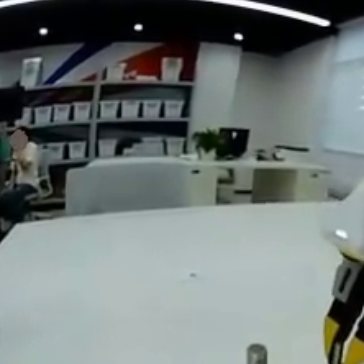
For point column 250, row 338 and point column 61, row 189, which is farther from the camera?
Answer:
point column 61, row 189
Of point column 165, row 305 and point column 258, row 91, which is a longer way from the camera?
Answer:
point column 258, row 91
farther from camera: point column 184, row 310 than point column 355, row 359? Return a boolean.
Answer:
true
Estimate the distance that separates point column 335, row 64 and point column 258, row 91. In inches, please.
Answer:
about 54.6 inches
How far is point column 335, row 64 from where the picture was taken in inches?
Answer:
about 153.0 inches
If I drew a straight line from point column 250, row 338 to point column 61, row 189, how long would it be in inches?
Answer:
about 160.9 inches
